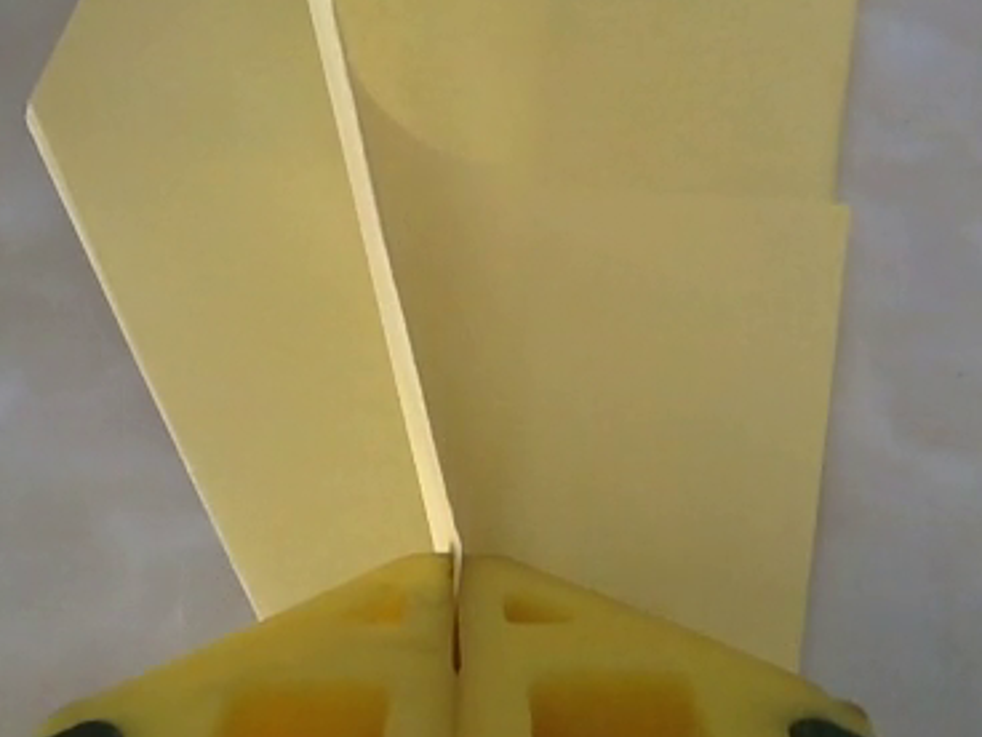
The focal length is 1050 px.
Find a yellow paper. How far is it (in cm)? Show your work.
Location: (180, 118)
Opposite edges: (70, 211), (336, 143)
Size in pixels = √((336 − 70)² + (211 − 143)²) = 275 px
Physical size ≈ 3.3 cm
Depth = focal length × physical size ÷ size in pixels = 1050 × 3.3 ÷ 275 = 12.6 cm
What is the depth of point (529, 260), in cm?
11.2
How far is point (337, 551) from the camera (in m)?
0.103
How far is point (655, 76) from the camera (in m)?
0.119
